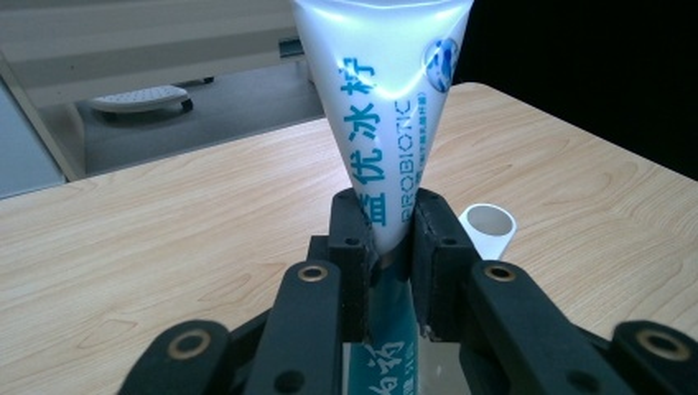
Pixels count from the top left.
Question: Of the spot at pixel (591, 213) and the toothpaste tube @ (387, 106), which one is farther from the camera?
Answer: The spot at pixel (591, 213).

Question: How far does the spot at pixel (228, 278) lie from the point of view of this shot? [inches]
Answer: 9.8 in.

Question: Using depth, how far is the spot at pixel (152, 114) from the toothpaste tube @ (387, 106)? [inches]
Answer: 78.0 in.

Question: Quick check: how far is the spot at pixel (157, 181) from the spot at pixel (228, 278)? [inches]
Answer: 5.8 in.

